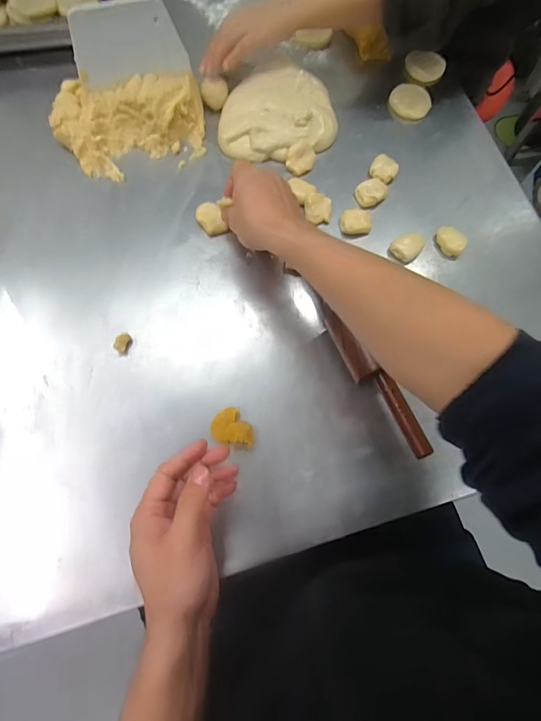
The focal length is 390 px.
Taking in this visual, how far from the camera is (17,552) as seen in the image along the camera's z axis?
40.4 cm

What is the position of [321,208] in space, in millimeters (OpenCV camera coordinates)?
(72, -214, 546)

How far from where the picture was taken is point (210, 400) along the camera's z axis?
465 millimetres

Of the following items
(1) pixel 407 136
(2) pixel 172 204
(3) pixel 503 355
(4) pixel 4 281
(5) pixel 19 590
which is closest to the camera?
(3) pixel 503 355

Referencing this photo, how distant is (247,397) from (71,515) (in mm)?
232

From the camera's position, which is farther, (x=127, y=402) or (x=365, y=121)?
(x=365, y=121)

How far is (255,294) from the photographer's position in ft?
1.691

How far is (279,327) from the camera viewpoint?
1.632ft

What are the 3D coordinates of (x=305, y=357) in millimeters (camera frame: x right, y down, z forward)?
(43, -3, 485)

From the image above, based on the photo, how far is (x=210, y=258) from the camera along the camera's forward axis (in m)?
0.532

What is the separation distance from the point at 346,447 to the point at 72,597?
33.3cm

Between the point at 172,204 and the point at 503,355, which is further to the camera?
the point at 172,204

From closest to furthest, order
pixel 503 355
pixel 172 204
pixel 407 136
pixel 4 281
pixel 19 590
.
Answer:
pixel 503 355, pixel 19 590, pixel 4 281, pixel 172 204, pixel 407 136

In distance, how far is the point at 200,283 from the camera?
0.518 m

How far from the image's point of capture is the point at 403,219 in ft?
1.862

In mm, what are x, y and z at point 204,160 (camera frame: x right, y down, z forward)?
(-99, -301, 581)

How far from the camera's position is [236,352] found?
0.482m

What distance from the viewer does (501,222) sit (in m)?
0.563

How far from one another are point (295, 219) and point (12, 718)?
1454 millimetres

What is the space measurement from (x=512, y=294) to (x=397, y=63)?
1.506 feet

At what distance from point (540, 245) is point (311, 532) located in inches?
20.40

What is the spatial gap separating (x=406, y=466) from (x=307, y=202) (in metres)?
0.374

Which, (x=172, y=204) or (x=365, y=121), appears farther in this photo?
(x=365, y=121)
